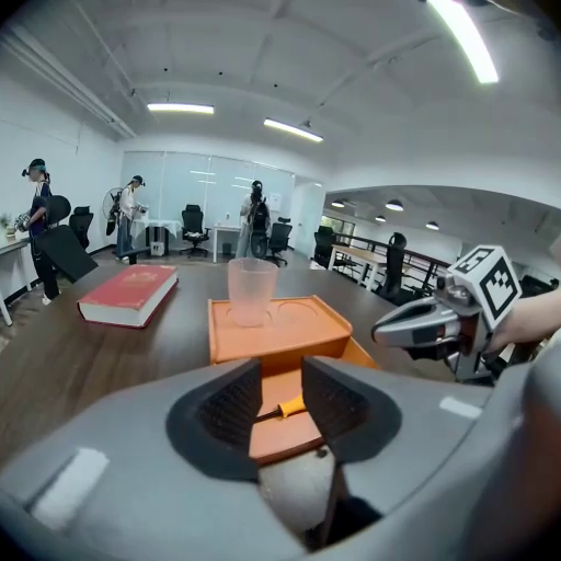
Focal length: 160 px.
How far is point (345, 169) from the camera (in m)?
3.55
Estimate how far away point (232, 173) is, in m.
3.35
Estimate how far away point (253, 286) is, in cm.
22.8
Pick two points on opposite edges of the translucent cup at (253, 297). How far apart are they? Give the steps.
Physical span ~ 11.3 cm
Opposite edges: (253, 259), (253, 325)
Apparent span = 325 - 259 = 66 px
